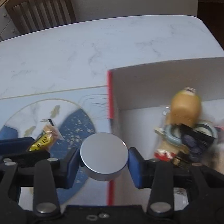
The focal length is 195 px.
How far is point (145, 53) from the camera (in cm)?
46.5
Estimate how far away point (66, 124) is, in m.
0.387
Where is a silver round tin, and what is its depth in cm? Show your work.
Position in the image: (103, 156)
Edge pixels: (104, 132), (104, 181)
Apparent span = 181 - 132 = 49 px
Actual span: about 3.6 cm
Distance = focal length * actual span / apparent span = 195 * 3.6 / 49 = 14.3 cm
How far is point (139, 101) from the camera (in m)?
0.351
